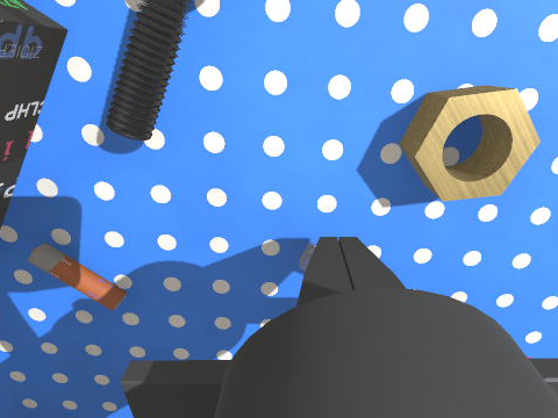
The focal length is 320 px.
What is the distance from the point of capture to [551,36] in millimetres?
110

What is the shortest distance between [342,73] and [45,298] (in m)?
0.186

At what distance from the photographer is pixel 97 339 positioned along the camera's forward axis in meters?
0.187

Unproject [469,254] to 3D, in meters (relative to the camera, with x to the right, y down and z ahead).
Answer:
(0.094, 0.023, 0.151)

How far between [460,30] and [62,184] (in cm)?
17.5

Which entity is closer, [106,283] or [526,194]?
[526,194]

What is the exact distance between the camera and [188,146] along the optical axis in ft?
0.449

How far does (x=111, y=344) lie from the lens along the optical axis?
0.617ft

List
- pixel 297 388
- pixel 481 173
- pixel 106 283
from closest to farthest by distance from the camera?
1. pixel 297 388
2. pixel 481 173
3. pixel 106 283

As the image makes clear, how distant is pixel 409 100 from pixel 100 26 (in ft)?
0.391

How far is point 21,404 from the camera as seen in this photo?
21.5cm

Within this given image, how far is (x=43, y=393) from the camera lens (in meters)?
0.209

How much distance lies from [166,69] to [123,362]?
6.68 inches

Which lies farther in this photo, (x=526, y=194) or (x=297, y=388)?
(x=526, y=194)

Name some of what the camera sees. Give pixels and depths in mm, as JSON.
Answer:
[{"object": "bolt", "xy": [147, 67], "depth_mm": 108}, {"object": "battery", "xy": [77, 275], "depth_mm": 158}, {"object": "nut", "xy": [493, 148], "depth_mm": 119}]

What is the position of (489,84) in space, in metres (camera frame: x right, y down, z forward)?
(0.083, -0.049, 0.118)

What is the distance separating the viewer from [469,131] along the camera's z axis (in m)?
0.126

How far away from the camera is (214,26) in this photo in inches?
4.62
